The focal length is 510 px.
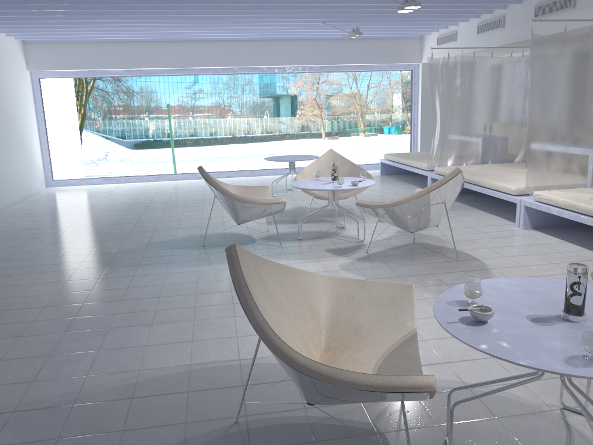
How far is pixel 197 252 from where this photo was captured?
15.3ft

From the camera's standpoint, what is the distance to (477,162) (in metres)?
7.28

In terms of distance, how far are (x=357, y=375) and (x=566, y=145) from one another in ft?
14.6

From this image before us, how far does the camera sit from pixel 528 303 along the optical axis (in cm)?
187

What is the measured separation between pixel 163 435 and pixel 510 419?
1.40 m

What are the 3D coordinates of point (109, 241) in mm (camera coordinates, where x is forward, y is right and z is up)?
(5154, -1874, -195)

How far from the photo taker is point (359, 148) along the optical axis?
1169cm

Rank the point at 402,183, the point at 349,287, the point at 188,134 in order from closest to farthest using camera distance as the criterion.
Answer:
1. the point at 349,287
2. the point at 402,183
3. the point at 188,134

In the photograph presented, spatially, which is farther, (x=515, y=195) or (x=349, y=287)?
(x=515, y=195)

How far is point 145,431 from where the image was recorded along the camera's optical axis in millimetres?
2069

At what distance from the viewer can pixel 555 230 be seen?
5.02 meters

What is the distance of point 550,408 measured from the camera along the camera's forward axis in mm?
2136

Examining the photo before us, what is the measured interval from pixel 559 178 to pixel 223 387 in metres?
4.24

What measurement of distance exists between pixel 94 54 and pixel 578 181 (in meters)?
7.65

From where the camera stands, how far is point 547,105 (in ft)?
16.2

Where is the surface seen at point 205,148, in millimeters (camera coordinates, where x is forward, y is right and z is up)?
(11133, -1977, 1613)

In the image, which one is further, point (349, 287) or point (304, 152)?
point (304, 152)

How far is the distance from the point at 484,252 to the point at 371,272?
1106 mm

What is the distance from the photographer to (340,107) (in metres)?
11.4

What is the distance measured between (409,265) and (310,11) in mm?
4219

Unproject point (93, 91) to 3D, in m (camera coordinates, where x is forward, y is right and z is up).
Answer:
(10.53, -4.16, 2.69)

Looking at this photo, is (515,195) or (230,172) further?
(230,172)

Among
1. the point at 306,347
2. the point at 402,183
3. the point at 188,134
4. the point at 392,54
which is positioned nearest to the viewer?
the point at 306,347
